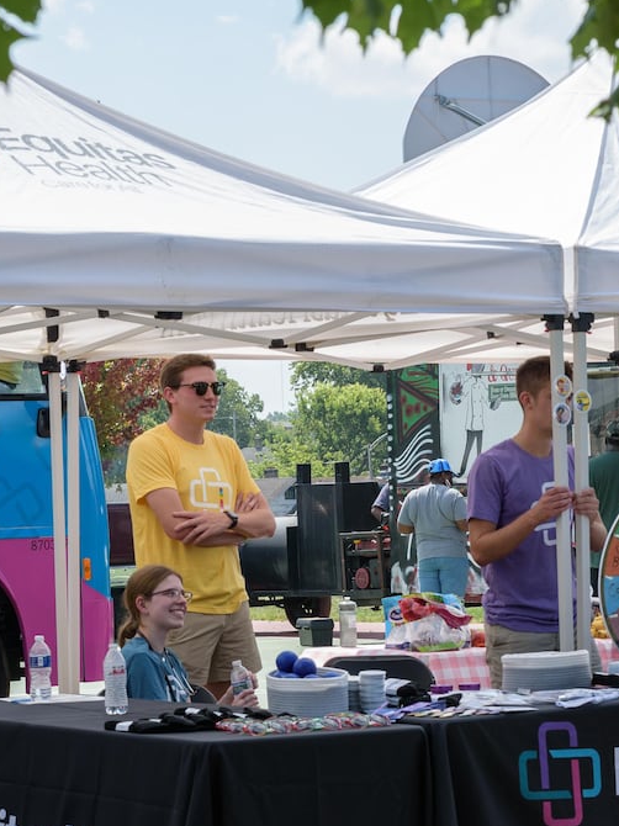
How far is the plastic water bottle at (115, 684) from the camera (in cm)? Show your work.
Edges: (114, 643), (116, 716)
Real span ≈ 21.6 cm
Apparent span = √((116 − 114)² + (716 − 643)²) = 73 px
Focal length ≈ 2040 px
Distance = focal length × real span / apparent span = 2040 × 21.6 / 73 = 603.6 cm
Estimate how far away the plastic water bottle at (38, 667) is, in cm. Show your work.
Edges: (39, 634), (40, 700)
Real span ≈ 22.2 cm
Apparent span = √((40 − 39)² + (700 − 634)²) = 66 px
Distance = focal length × real span / apparent span = 2040 × 22.2 / 66 = 686.2 cm
